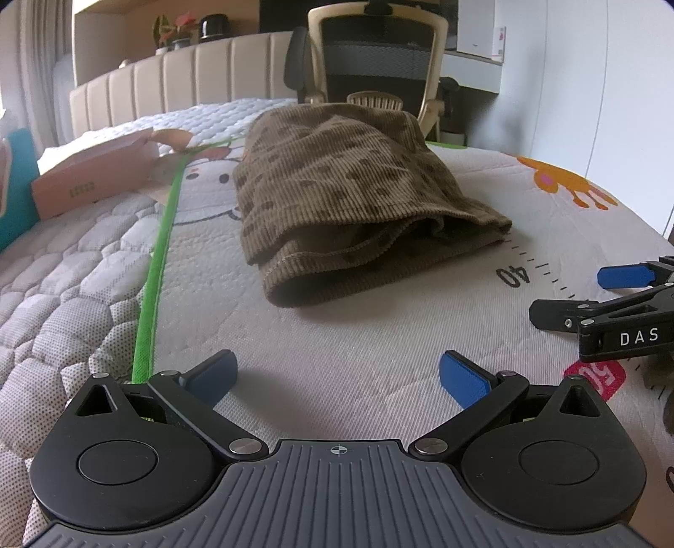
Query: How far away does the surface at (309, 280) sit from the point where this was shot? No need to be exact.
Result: about 21 centimetres
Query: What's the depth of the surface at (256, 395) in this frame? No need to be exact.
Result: about 15 centimetres
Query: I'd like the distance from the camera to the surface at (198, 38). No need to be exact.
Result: about 132 centimetres
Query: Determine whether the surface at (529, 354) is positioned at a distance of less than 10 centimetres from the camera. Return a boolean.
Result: false
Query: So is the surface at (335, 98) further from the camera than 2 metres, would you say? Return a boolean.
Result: false
